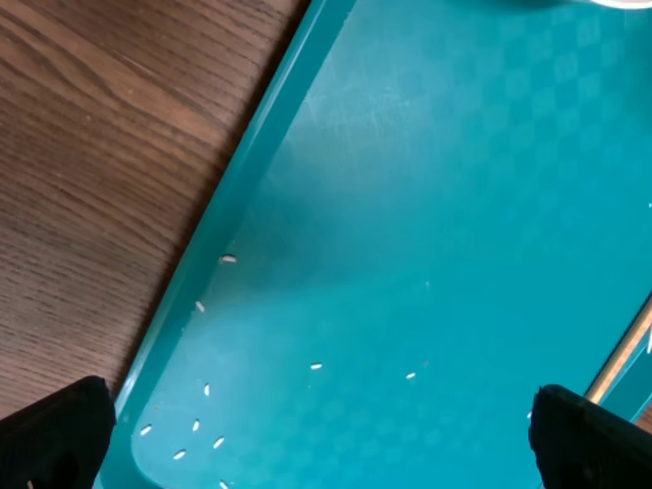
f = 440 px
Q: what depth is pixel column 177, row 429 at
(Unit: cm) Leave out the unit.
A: 22.0
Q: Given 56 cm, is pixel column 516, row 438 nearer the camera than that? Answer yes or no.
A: yes
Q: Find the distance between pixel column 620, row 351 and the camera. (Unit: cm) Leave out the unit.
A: 27.6
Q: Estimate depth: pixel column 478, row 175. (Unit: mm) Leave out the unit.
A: 212
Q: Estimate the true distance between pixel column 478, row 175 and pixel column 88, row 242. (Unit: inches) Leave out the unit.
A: 7.0
